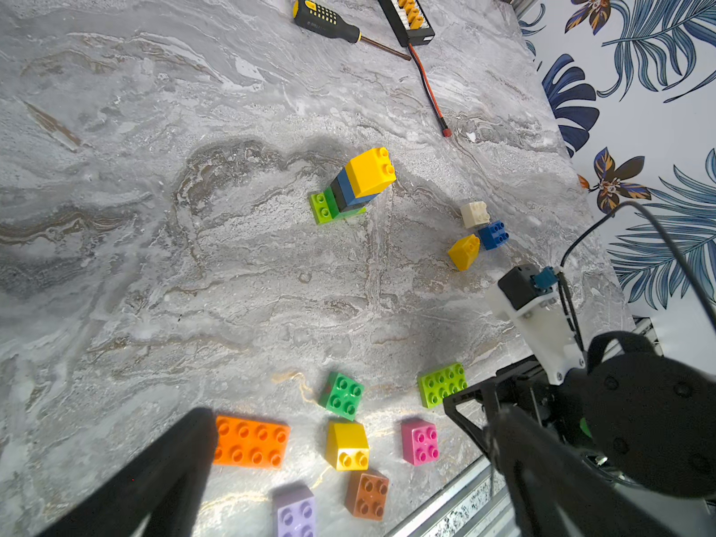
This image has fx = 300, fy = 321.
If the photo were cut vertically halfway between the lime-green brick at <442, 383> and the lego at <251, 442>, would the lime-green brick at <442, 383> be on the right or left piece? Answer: right
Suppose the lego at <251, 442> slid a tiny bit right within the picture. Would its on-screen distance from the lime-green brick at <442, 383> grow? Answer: no
